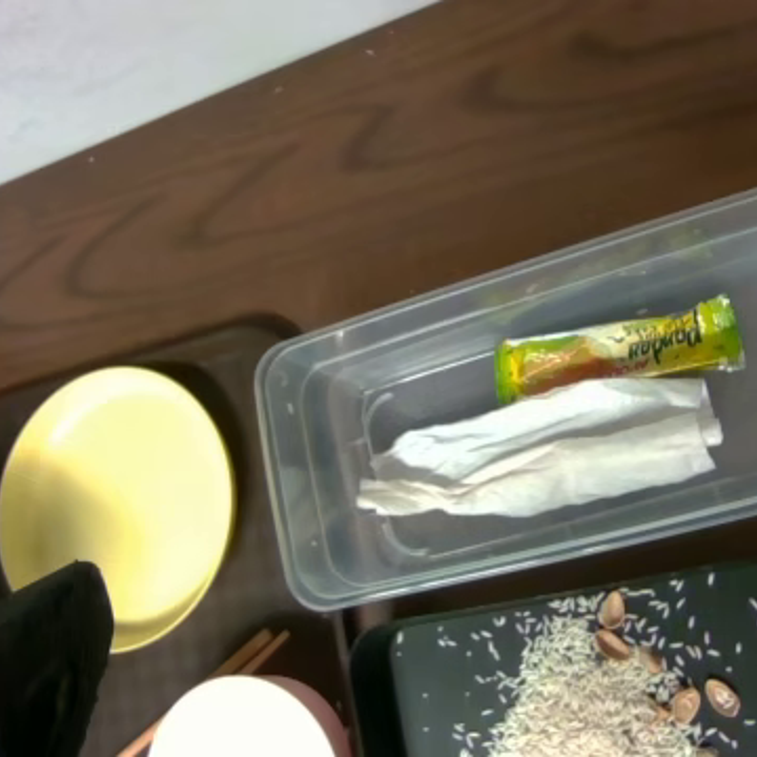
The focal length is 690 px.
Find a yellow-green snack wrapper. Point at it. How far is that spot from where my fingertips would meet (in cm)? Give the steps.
Where the fingertips would meet: at (436, 626), depth ≈ 9.5 cm
Yellow-green snack wrapper: at (680, 343), depth ≈ 36.3 cm
Forward = object depth - fingertip depth = 36.3 - 9.5 = 26.8 cm
Right of the fingertips ≈ 12.9 cm
Down from the fingertips ≈ -5.2 cm
Straight-line distance = √(forward² + right² + down²) = √(26.8² + 12.9² + (-5.2)²) = 30.2 cm
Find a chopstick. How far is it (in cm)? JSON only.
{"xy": [255, 652], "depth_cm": 42.1}
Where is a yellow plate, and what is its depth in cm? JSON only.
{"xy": [118, 480], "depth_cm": 47.2}
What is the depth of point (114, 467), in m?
0.47
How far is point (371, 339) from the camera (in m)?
0.38
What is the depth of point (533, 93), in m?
0.44
